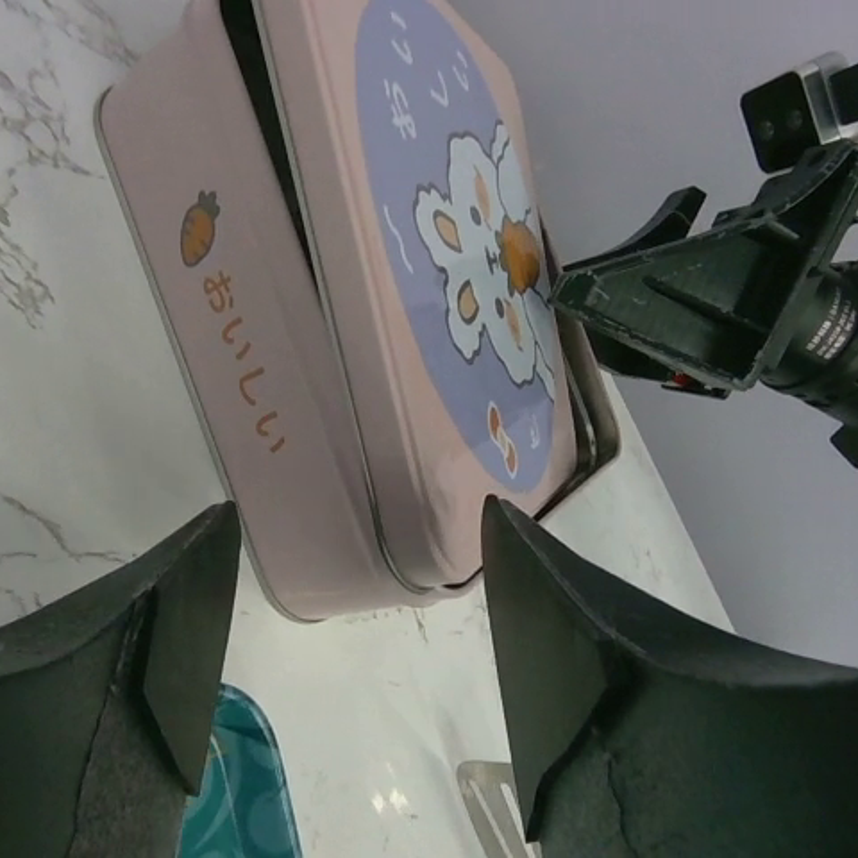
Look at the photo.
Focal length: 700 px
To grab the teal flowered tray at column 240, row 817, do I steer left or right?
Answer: left
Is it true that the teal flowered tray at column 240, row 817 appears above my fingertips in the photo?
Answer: no
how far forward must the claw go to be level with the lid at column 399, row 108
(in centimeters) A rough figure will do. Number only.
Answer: 11
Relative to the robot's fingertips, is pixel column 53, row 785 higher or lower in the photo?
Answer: lower
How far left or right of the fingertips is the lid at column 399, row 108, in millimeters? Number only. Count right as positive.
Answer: +12
